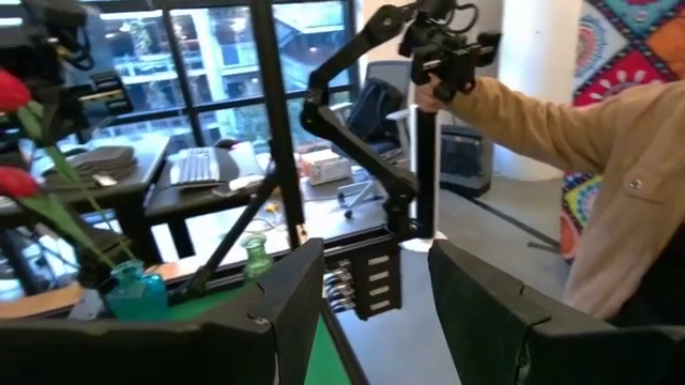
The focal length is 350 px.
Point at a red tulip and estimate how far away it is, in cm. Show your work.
Position in the image: (19, 187)
Opposite edges: (19, 169), (19, 198)
Size in the image = 198 - 169 = 29 px
Actual size ≈ 4.0 cm
Distance = focal length × actual size / size in the image = 350 × 4.0 / 29 = 48.3 cm
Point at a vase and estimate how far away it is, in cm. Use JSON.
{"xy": [136, 301], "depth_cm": 60.1}
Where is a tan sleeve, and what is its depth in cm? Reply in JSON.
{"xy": [560, 134], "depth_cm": 60.6}
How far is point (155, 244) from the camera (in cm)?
100.4
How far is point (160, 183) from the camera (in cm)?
113.4
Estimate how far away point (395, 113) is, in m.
2.620
